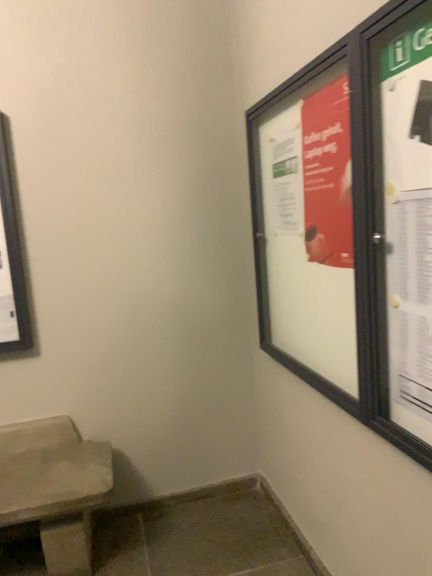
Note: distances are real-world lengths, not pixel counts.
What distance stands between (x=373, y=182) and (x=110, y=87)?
60.8 inches

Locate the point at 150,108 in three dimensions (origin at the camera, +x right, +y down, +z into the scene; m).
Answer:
(-0.32, -0.86, 2.39)

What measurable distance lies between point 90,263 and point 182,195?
1.90 feet

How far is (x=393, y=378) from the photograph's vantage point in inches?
53.1

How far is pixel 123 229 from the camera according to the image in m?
2.43

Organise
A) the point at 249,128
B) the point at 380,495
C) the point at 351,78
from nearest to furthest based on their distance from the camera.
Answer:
1. the point at 351,78
2. the point at 380,495
3. the point at 249,128

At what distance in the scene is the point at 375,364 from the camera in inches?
54.0

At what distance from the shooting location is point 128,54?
234cm

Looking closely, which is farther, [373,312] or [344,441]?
[344,441]

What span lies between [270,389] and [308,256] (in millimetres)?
918

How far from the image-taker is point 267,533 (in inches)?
91.0

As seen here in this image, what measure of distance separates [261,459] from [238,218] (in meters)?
1.36

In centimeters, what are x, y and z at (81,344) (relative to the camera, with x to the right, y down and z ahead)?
(-68, 32, 244)

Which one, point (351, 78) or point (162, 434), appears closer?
point (351, 78)

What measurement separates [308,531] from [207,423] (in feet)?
2.50

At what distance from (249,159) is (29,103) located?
1.07 m

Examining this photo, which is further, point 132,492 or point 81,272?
point 132,492

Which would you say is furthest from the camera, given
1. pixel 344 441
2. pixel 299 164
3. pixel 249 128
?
pixel 249 128

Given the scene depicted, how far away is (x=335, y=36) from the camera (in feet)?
4.96

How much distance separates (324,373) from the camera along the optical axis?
1822 millimetres

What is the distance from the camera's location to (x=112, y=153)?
2.38 metres

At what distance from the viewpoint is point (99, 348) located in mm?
2467

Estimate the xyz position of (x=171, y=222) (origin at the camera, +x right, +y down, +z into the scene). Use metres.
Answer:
(-0.23, -0.30, 2.49)
